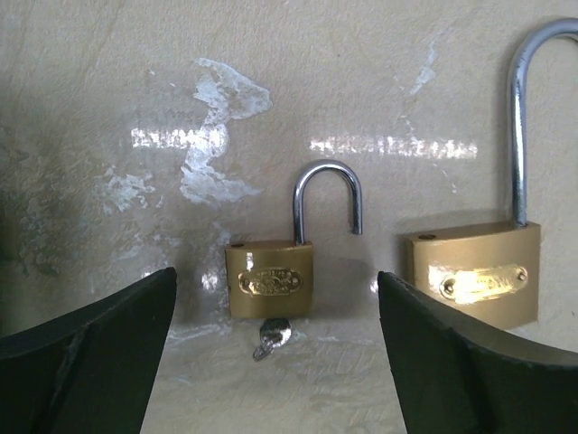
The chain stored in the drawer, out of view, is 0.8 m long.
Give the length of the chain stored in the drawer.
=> 0.8 m
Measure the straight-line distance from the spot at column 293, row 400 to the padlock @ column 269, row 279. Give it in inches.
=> That's roughly 2.7 in.
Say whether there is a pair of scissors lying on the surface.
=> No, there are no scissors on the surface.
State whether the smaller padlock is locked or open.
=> It is open.
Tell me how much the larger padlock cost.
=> I can't tell what the larger padlock cost from a photo.
